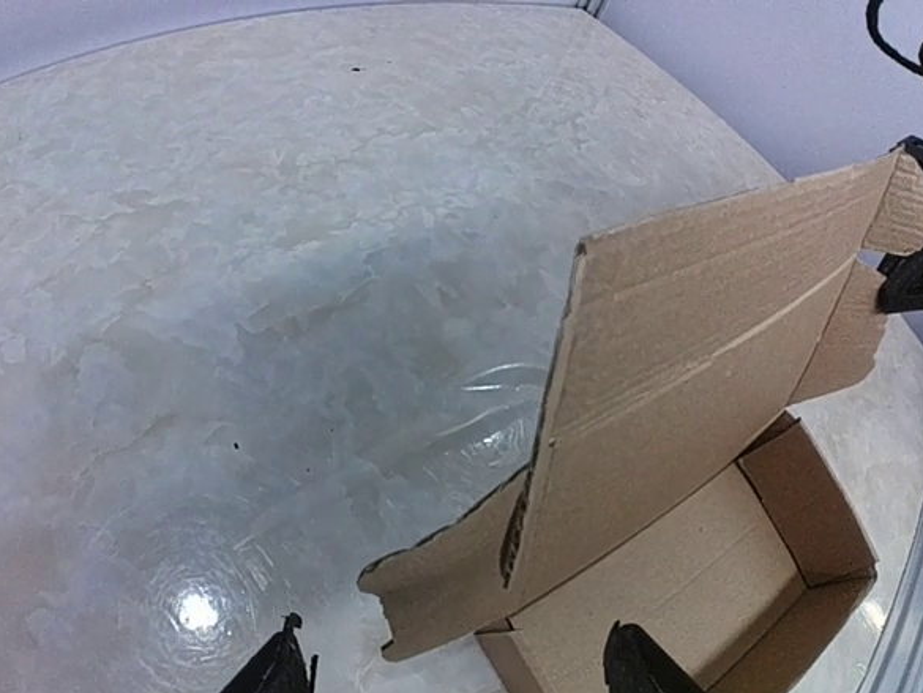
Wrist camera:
> Is the separation between the box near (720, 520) and the tool tip below 50 cm? Yes or no?
yes
